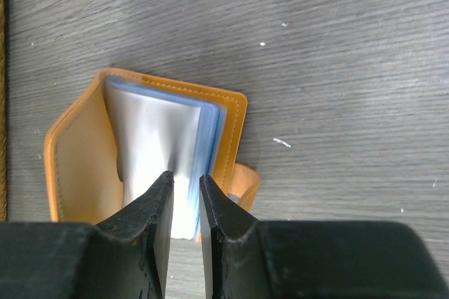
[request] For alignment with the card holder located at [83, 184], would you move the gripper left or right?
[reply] From what I can see, left.
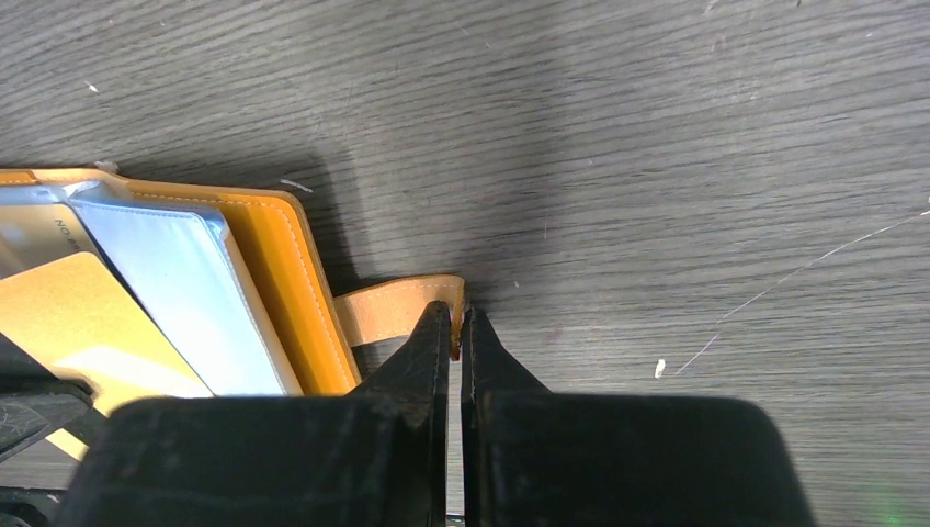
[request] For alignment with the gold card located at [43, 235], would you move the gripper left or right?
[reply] From what I can see, left.
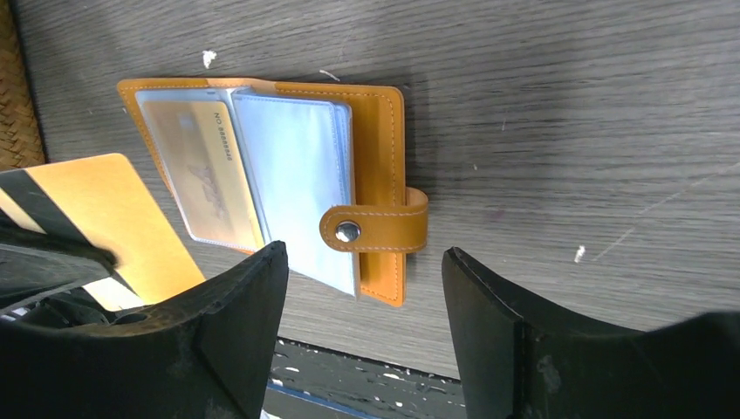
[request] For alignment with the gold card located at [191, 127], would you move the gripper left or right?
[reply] From what I can see, left.
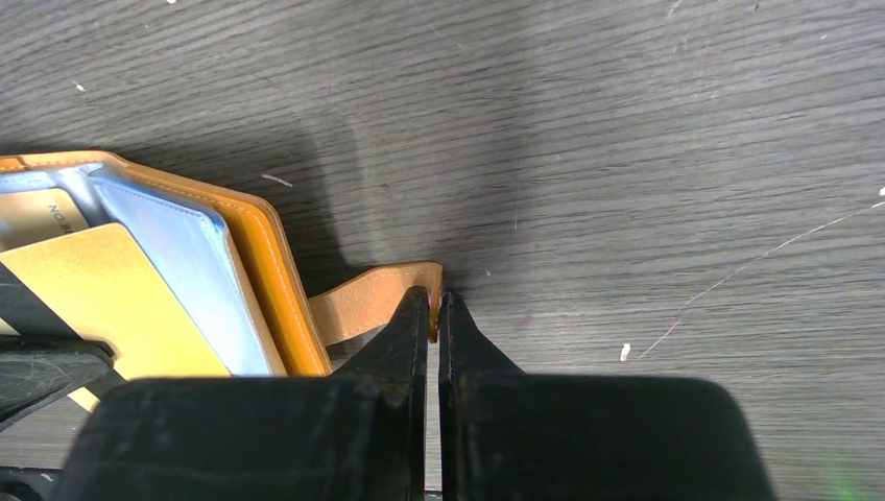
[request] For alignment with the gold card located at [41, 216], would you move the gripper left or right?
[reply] From what I can see, left.
